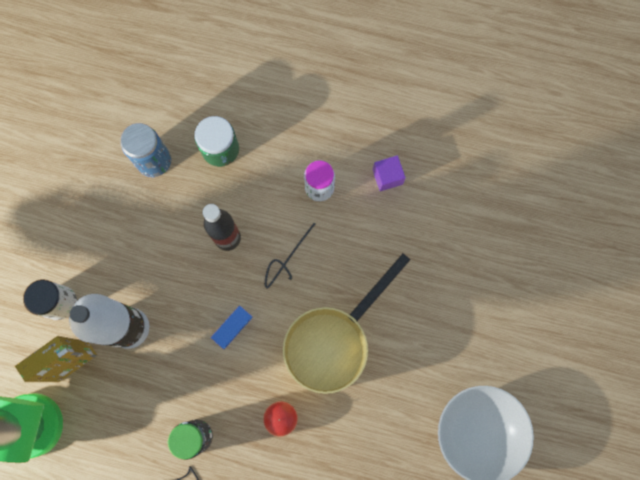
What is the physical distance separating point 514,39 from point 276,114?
1.939 feet

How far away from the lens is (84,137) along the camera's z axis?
1541mm

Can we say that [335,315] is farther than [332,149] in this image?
No

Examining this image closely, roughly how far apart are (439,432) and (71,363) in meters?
0.753

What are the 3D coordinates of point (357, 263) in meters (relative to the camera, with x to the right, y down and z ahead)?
(0.082, 0.052, 1.480)

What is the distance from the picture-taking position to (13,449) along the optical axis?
126.3 cm

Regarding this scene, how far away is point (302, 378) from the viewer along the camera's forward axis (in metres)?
1.425

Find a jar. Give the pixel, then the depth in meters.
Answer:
(190, 439), 1.284 meters

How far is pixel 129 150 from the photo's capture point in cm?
138.6

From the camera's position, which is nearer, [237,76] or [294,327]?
[294,327]

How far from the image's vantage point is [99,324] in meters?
1.189

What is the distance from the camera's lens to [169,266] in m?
1.479

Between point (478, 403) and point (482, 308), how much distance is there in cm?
20.1

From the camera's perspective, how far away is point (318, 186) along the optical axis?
140.8 centimetres

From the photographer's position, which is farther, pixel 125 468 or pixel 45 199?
pixel 45 199

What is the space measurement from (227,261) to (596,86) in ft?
3.092

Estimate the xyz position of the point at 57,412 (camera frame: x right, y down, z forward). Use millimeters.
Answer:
(-542, 356, 1391)

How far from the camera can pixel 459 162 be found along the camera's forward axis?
152.9cm
